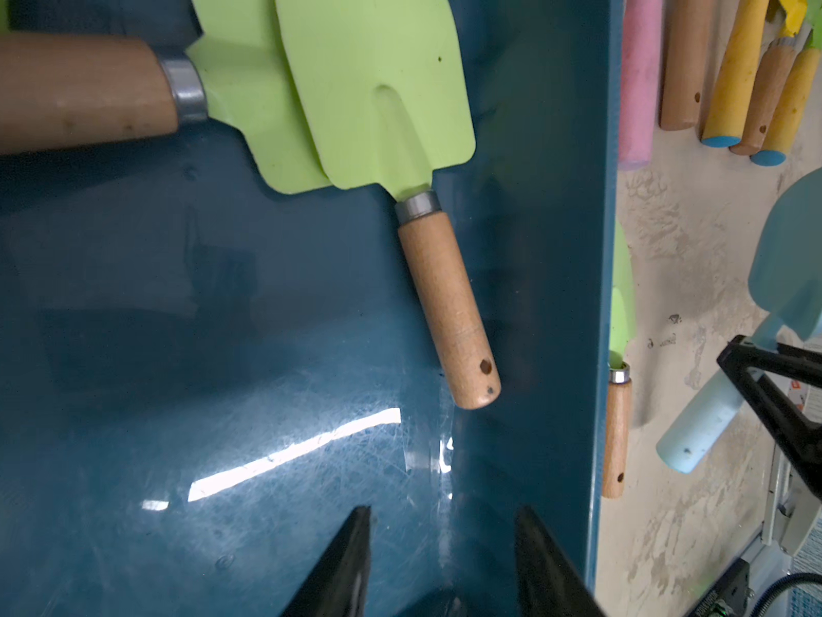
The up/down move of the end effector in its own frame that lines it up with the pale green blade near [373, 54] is 106 millimeters up.
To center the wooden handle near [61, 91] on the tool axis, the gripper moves 90 millimeters to the left and 92 millimeters up.
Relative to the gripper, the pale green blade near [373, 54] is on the left.
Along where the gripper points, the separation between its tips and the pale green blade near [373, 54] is 86 millimeters.
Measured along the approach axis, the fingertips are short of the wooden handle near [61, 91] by 29 millimeters.
